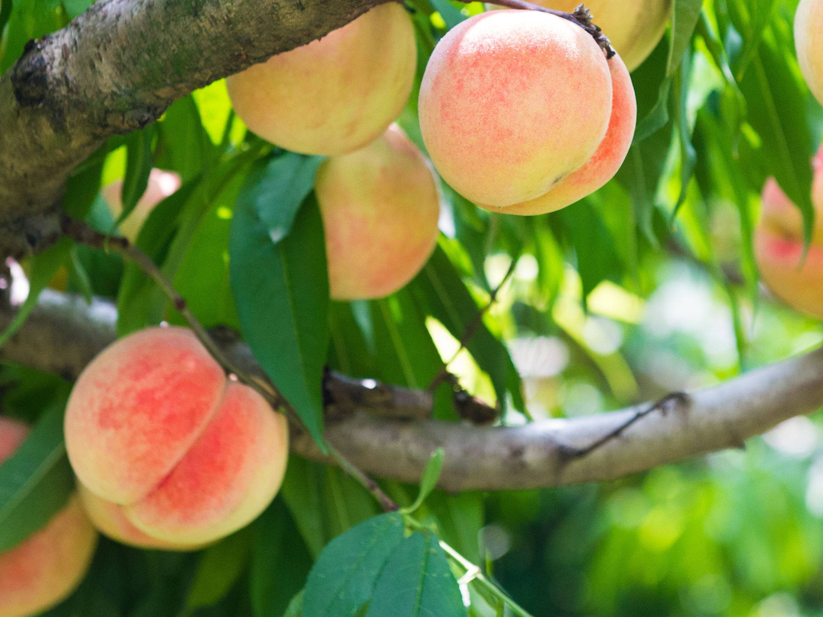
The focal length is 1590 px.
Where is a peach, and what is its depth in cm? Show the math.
Position in the image: (173, 439)
Edge pixels: (85, 368), (259, 512)
Size in the image = √((259 − 85)² + (512 − 368)²) = 226 px
Actual size ≈ 8.0 cm
Depth = focal length × actual size / size in the image = 1590 × 8.0 / 226 = 56.3 cm
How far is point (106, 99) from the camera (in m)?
0.514
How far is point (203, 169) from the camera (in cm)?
62.3
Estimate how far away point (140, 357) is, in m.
0.569
